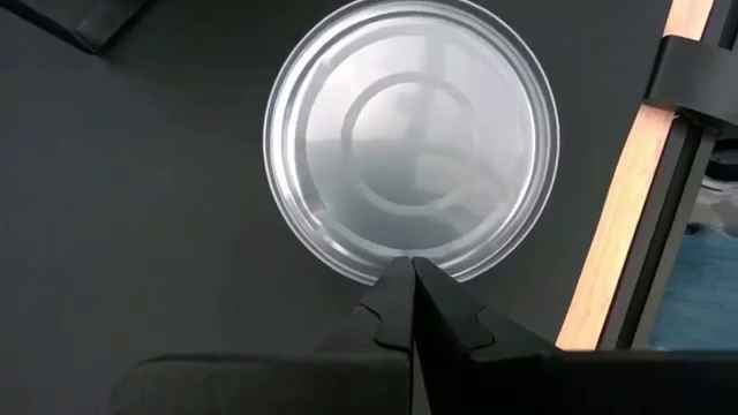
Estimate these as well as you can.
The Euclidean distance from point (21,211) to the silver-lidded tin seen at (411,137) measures 5.7 inches.
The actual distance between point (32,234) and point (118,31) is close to 3.2 inches.
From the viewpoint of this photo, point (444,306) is 2.9 inches away.
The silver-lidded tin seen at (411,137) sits 5.2 inches from the camera.
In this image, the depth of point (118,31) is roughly 5.2 inches.
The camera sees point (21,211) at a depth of 5.3 inches.
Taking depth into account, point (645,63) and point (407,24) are 3.6 inches apart.
